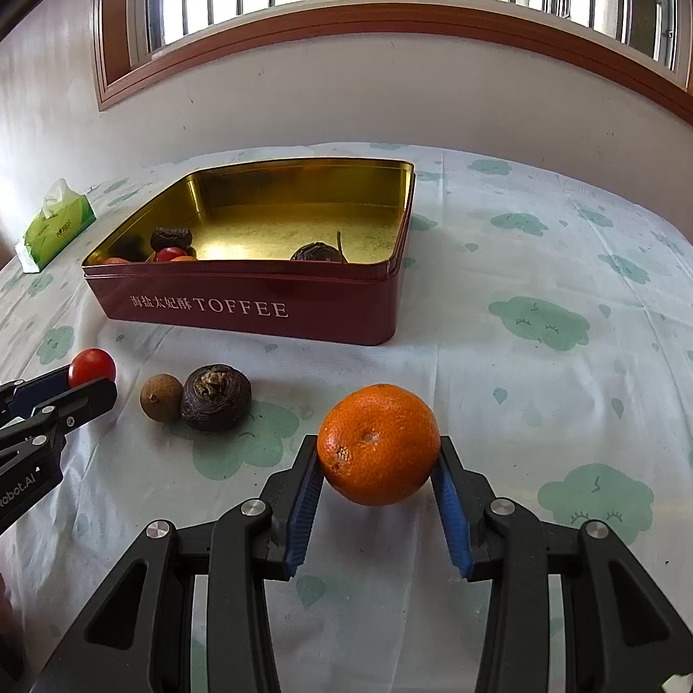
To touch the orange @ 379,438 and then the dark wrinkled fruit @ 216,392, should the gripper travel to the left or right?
left
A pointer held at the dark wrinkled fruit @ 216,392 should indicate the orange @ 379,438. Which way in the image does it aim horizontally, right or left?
right
